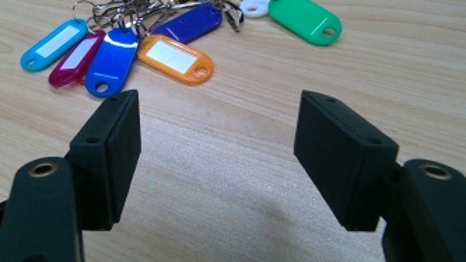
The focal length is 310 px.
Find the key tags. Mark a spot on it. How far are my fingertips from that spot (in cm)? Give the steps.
Where the fingertips would meet: at (218, 119), depth ≈ 11.2 cm
Key tags: at (178, 24), depth ≈ 18.7 cm
Forward = object depth - fingertip depth = 18.7 - 11.2 = 7.5 cm
Right of the fingertips ≈ -1.8 cm
Down from the fingertips ≈ -5.4 cm
Distance = √(forward² + right² + down²) = √(7.5² + (-1.8)² + (-5.4)²) = 9.4 cm
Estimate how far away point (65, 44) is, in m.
0.183
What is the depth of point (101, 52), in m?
0.170
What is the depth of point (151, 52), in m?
0.173
